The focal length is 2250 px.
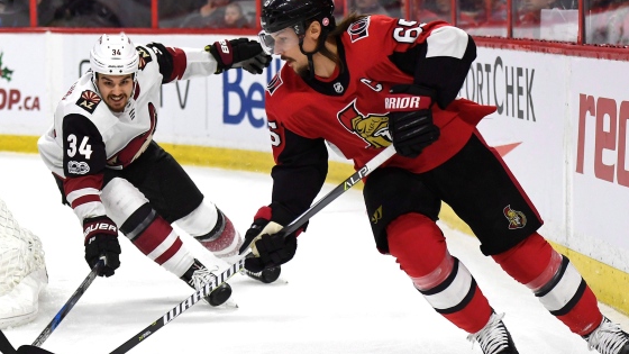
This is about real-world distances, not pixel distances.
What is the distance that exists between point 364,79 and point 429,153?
0.27 m

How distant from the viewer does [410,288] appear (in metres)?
8.06

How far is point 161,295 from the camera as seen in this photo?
815cm

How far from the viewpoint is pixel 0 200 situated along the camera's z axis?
7.63m

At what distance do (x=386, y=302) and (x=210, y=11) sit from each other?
7.50m

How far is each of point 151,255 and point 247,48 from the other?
846 mm

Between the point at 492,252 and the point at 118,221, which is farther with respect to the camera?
the point at 118,221

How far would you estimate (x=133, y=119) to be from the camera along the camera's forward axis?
7.40 metres

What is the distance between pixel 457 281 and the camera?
555cm

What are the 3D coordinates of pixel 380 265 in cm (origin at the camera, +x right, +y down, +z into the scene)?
(26, 35, 881)

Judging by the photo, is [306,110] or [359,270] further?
[359,270]

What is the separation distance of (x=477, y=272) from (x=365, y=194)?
2.66 metres

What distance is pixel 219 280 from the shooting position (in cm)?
603

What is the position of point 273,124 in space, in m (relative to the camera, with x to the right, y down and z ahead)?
(-0.11, -0.14, 5.79)

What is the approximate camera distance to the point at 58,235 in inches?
406

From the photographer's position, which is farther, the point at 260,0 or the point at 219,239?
the point at 260,0

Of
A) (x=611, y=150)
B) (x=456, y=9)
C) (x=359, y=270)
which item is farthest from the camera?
(x=456, y=9)

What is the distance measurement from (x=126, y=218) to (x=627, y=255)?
1629 mm

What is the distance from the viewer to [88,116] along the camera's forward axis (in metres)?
7.02

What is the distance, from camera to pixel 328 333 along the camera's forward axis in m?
6.94

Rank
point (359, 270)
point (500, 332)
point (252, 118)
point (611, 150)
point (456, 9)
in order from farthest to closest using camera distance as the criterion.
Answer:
1. point (252, 118)
2. point (456, 9)
3. point (359, 270)
4. point (611, 150)
5. point (500, 332)

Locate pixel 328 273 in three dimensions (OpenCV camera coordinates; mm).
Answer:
(54, 371, 8642)

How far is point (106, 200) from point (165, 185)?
460 millimetres
